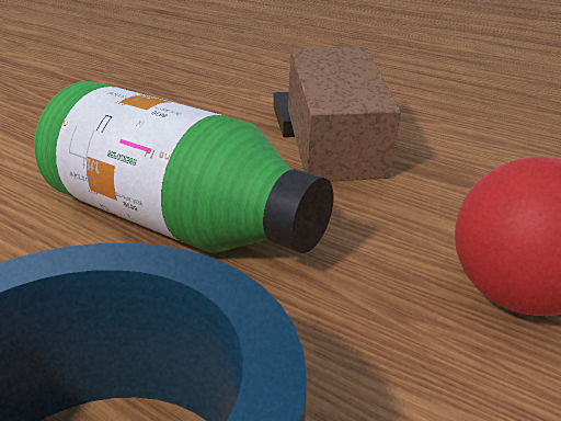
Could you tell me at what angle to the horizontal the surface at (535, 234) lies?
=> 63°
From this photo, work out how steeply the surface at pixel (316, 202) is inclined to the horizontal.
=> 90°
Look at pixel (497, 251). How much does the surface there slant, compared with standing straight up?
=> 13°
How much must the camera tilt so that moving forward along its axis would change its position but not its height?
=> 30°
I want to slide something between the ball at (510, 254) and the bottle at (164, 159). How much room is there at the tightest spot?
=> 2 inches
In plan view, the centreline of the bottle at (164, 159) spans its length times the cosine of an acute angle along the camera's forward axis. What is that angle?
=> 56°
